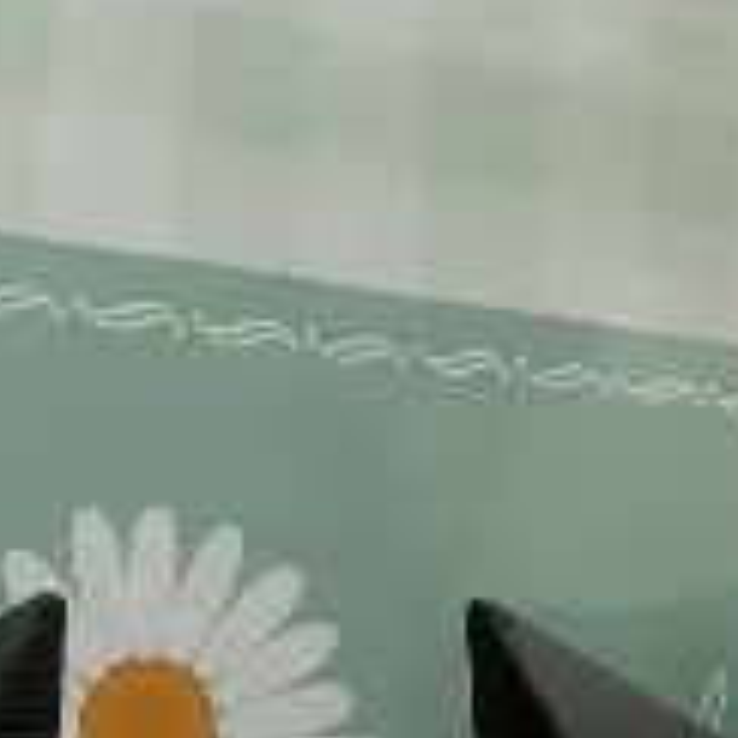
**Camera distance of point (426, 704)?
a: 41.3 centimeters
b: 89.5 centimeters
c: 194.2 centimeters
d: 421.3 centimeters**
a

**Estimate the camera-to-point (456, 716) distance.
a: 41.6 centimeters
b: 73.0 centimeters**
a

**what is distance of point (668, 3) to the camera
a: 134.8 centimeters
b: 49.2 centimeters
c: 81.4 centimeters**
b

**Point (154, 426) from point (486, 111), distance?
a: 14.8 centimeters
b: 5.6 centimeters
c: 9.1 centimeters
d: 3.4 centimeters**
a

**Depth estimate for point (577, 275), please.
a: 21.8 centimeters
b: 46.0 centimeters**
b

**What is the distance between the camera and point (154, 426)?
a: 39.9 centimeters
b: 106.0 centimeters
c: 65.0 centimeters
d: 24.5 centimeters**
a

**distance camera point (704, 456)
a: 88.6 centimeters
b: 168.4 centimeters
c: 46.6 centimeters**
c

